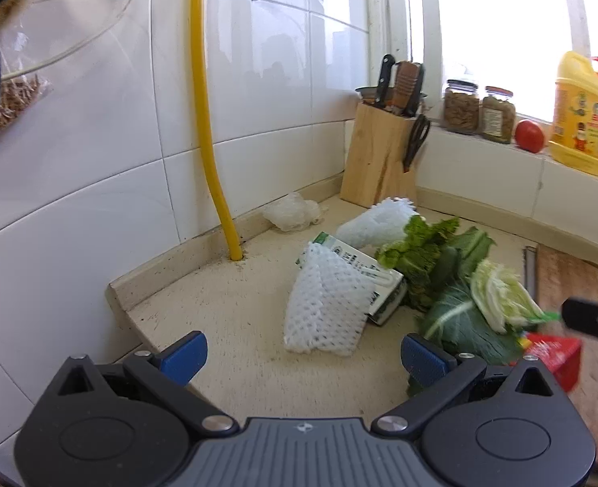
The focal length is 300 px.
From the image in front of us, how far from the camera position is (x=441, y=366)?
9.3cm

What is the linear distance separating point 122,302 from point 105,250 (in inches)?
2.84

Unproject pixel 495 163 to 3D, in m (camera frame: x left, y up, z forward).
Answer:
(-0.388, 0.167, 0.484)

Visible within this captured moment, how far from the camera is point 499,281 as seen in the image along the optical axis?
0.246m

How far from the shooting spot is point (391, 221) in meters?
0.346

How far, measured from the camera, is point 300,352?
0.927 feet

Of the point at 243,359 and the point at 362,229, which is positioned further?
the point at 362,229

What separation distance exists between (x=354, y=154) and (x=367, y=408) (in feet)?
1.598

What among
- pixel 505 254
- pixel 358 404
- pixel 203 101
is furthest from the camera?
pixel 505 254

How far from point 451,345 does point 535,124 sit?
0.521 m

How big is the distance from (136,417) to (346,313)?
246mm

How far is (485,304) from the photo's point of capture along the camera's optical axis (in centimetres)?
23.8

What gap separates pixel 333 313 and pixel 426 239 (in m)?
0.118

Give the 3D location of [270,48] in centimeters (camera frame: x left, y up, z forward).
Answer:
(5.0, 33.5, 43.1)

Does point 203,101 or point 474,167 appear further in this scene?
point 474,167

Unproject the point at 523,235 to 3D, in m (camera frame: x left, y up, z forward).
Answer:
(-0.452, 0.025, 0.478)

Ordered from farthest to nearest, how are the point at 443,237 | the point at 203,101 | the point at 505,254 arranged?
the point at 505,254 → the point at 203,101 → the point at 443,237

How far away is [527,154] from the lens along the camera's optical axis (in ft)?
1.421

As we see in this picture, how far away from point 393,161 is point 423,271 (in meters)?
0.311

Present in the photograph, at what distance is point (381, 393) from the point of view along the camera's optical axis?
0.233m

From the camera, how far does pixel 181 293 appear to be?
14.90 inches

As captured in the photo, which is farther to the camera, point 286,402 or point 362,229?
point 362,229

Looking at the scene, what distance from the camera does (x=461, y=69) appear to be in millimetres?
554
